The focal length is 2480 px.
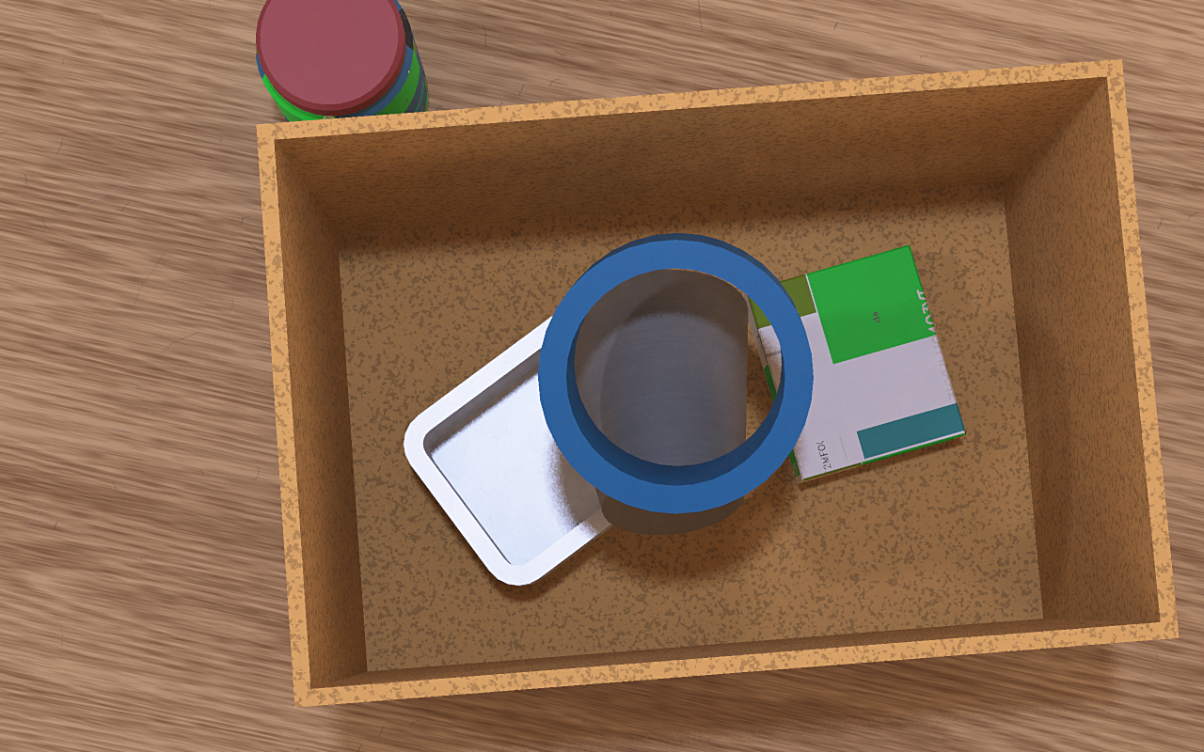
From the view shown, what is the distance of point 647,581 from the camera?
3.469 ft

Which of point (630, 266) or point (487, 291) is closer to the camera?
point (630, 266)

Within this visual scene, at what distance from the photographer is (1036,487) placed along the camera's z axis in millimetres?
1050

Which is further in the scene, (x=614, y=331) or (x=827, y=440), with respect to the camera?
(x=827, y=440)

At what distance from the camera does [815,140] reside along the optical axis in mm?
937

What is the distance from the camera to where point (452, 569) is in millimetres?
1057

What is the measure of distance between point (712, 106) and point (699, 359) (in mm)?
115

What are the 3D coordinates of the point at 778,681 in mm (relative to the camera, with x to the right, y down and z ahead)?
(75, 130, 1057)

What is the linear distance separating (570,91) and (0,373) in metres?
0.274

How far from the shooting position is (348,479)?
1.034 meters

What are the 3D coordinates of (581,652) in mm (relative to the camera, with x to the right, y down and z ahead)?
(-9, 118, 1055)

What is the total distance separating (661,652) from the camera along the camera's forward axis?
3.181 feet

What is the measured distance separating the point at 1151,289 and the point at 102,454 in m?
0.458

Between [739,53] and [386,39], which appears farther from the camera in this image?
[739,53]

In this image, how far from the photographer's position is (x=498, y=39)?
3.549ft

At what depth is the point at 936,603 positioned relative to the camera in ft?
3.469

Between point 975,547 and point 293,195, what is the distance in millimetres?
344
